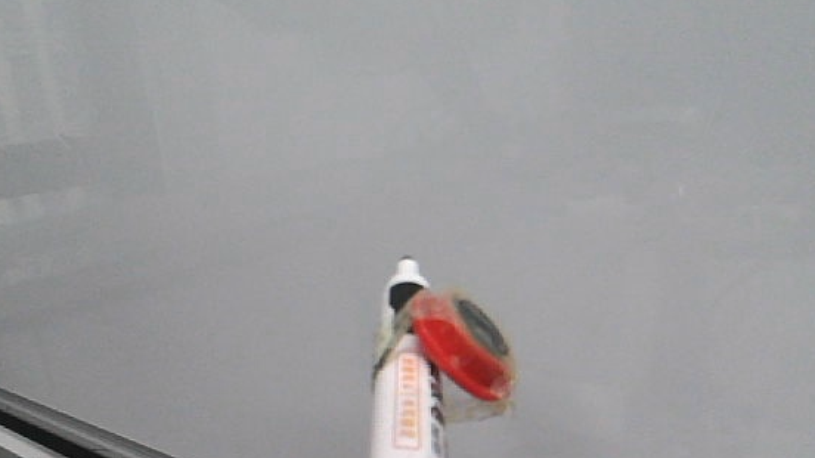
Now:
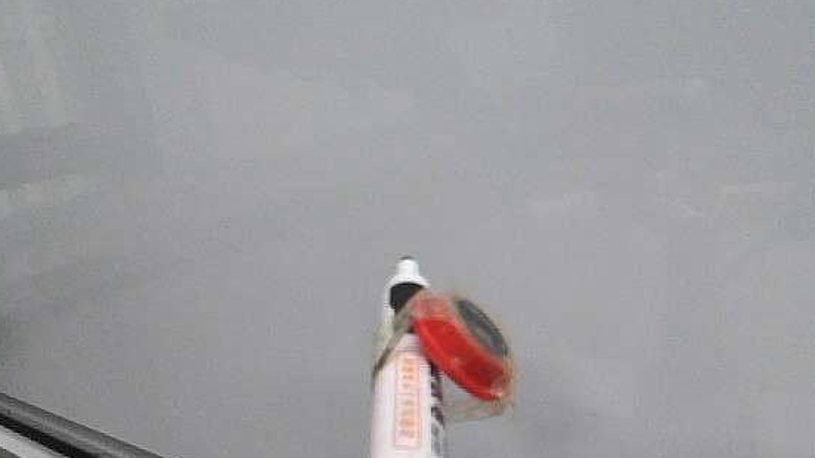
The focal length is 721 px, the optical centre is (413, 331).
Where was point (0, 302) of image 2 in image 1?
[8, 296]
